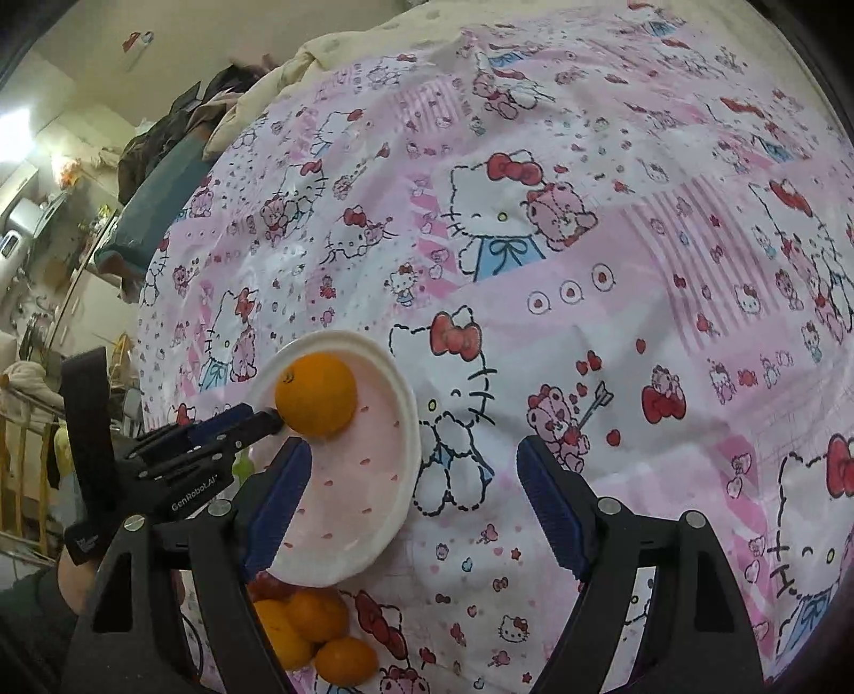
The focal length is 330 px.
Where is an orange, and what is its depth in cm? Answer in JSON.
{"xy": [315, 391], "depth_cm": 21.5}
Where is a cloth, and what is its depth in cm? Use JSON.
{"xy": [689, 285], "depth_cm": 14.0}
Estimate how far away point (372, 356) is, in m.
0.235
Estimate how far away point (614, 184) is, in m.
0.170
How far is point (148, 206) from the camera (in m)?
0.414
